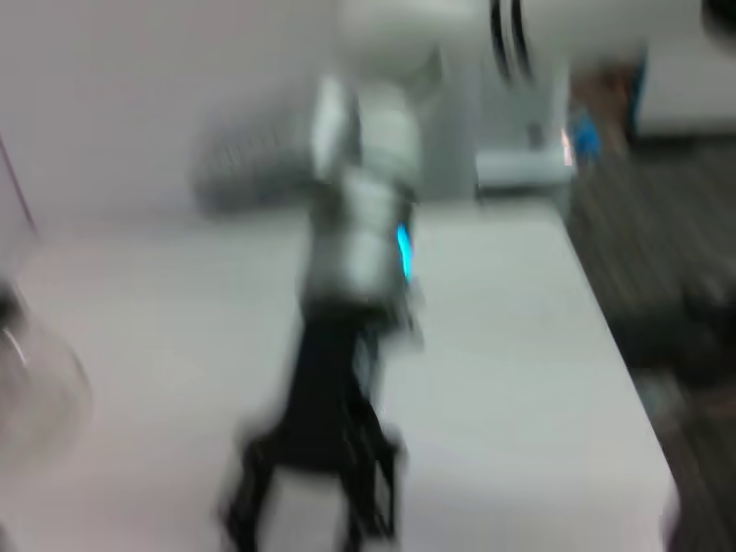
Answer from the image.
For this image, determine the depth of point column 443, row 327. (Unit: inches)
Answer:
Maybe 25.5 in.
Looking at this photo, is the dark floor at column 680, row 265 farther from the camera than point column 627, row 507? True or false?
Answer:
true
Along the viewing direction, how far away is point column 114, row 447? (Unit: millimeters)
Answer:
Estimated at 552 mm.
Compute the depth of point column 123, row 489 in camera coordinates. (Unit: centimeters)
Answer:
I'd estimate 51.8 cm.
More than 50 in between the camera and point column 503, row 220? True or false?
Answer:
false
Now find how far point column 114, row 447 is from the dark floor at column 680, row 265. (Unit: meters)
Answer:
Close to 1.665 m.
